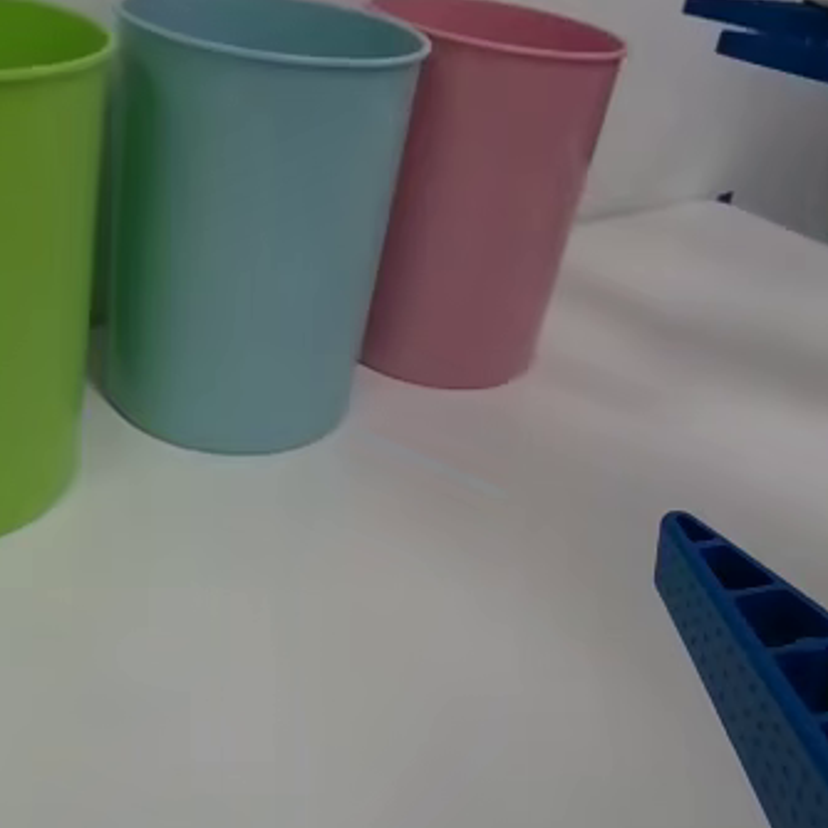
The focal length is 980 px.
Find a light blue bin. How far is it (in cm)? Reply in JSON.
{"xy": [249, 184], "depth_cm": 46.7}
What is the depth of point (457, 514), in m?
0.515
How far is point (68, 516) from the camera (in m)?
0.477
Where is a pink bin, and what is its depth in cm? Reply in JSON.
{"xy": [506, 130], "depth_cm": 55.6}
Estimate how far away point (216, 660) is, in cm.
40.9
